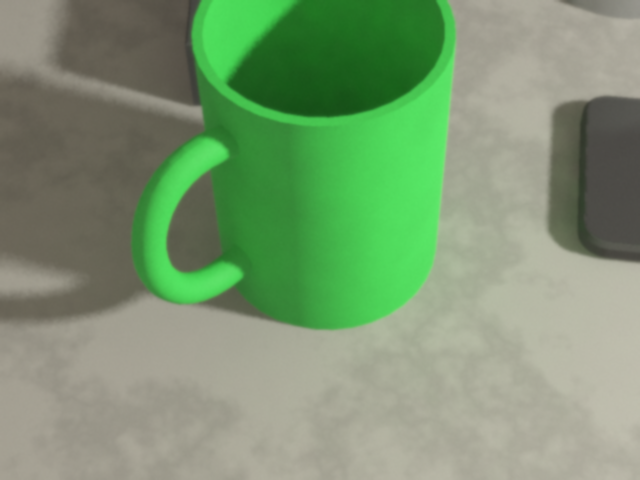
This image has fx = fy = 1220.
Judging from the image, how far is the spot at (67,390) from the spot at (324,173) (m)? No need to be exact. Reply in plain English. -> Roughly 0.12 m.
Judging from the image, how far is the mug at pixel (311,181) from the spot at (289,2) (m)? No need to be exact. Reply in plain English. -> Roughly 0.07 m.
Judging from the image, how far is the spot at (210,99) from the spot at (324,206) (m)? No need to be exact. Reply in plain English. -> Roughly 0.04 m.
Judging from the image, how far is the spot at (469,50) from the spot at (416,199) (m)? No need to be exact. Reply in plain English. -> Roughly 0.13 m.
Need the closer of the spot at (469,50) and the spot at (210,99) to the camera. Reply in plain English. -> The spot at (210,99) is the nearer one.
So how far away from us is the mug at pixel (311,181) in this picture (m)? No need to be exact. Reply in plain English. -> That's 0.34 m.
